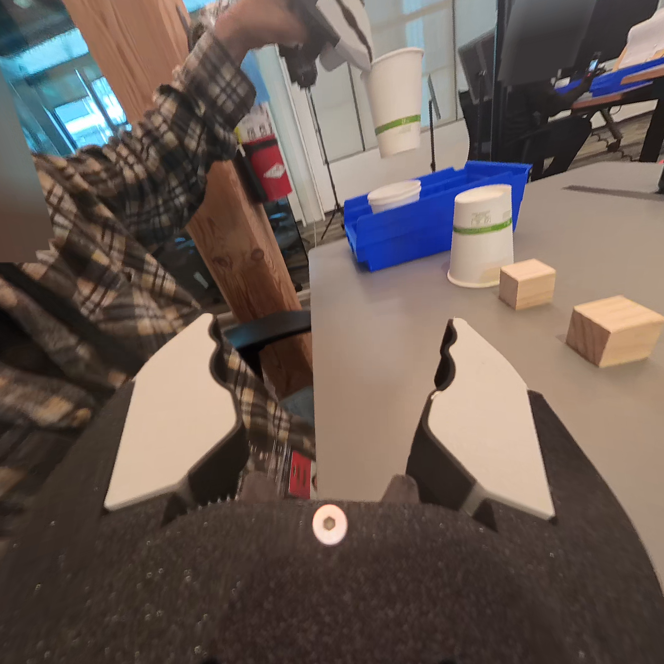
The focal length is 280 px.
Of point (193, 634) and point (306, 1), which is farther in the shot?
point (306, 1)

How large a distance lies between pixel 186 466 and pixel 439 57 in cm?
582.5

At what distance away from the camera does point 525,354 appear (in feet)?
0.87

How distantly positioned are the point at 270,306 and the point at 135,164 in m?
0.48

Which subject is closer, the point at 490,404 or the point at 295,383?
the point at 490,404

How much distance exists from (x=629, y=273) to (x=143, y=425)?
47.3 cm

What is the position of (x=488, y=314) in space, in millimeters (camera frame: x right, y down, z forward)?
(185, -21, 329)

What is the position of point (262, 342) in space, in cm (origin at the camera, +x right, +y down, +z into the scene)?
(-13.1, 2.0, 52.8)

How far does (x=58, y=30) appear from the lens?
2.77m

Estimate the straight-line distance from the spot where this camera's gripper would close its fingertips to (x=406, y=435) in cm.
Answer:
14.4

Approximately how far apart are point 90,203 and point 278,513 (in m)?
0.42

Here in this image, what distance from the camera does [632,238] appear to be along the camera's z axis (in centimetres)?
37.7

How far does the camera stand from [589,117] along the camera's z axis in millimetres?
2207

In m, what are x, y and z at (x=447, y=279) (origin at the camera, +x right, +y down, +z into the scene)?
(0.174, -0.079, 0.421)

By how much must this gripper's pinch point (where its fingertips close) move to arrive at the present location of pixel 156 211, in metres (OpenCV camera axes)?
(-0.270, -0.175, 0.284)

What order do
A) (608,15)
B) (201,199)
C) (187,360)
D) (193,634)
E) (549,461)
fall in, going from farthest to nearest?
(608,15) → (201,199) → (187,360) → (549,461) → (193,634)

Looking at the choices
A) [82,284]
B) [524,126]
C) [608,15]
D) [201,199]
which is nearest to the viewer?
[82,284]

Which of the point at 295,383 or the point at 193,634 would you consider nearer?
the point at 193,634

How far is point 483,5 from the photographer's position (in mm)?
3762

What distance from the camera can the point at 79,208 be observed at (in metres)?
0.31

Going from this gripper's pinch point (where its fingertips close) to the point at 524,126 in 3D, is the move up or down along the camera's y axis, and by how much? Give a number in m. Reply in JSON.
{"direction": "up", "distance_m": 1.385}

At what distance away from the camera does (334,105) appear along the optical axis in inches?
166.85

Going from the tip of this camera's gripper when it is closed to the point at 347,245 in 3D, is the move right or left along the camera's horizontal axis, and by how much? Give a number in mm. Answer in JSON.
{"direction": "right", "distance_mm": 38}

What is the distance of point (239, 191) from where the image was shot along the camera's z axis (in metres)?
0.68

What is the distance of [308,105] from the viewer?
4.07 metres

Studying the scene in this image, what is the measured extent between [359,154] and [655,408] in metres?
5.26

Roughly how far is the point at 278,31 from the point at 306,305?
1924 mm
